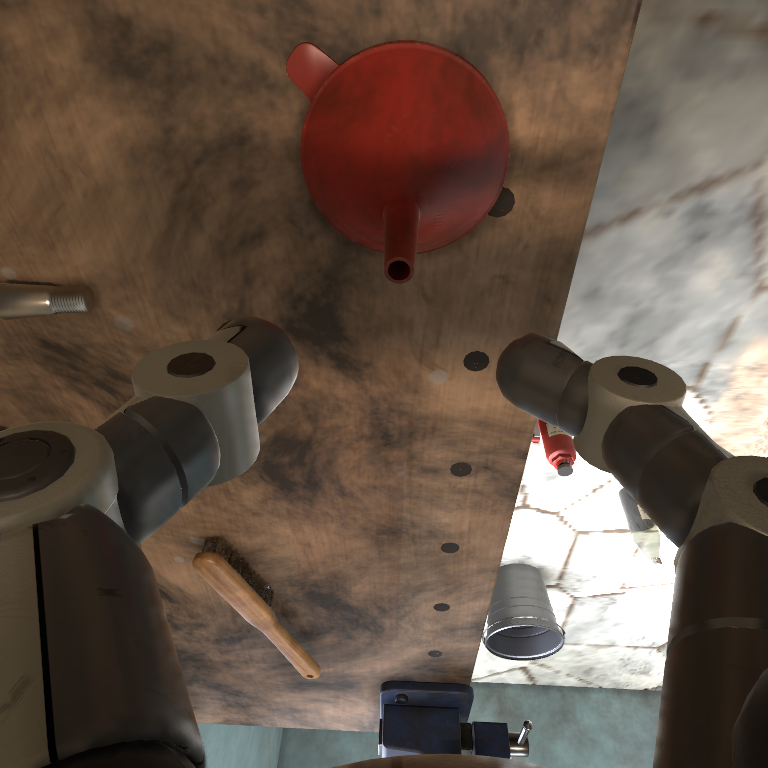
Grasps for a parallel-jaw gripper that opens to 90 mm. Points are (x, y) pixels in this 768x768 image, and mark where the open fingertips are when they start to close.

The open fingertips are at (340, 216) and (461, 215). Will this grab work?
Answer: Yes

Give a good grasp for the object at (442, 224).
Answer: [[344, 242], [456, 245]]

